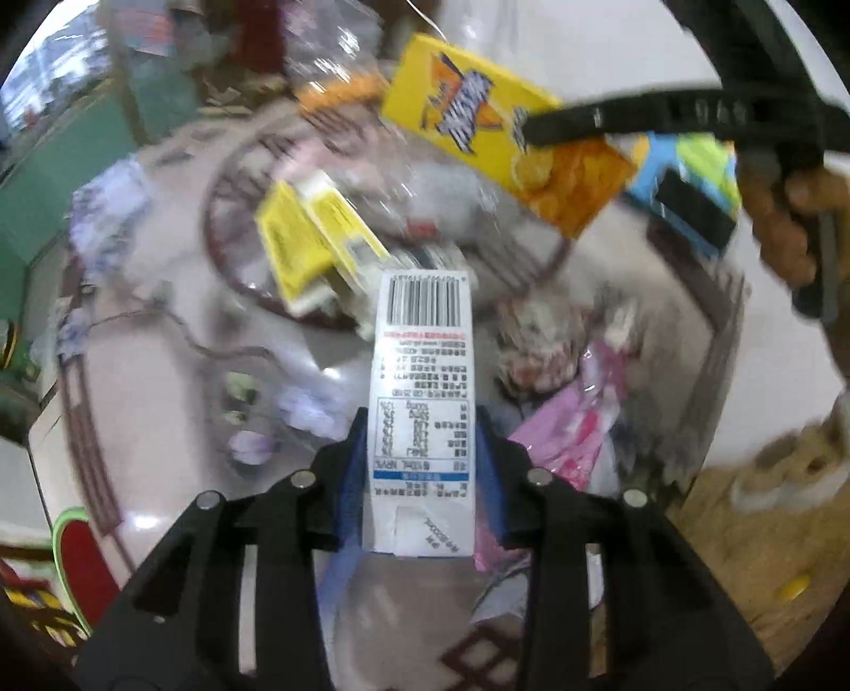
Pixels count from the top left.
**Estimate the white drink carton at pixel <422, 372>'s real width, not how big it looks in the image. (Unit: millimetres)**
approx. 36 millimetres

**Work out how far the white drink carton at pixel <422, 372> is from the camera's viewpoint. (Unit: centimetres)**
approx. 11.5 centimetres

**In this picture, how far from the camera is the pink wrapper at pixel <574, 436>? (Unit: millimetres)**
approx. 181 millimetres

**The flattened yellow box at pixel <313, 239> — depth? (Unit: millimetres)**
approx. 188 millimetres

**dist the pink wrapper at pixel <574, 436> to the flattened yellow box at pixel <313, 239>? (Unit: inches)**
approx. 8.0 inches

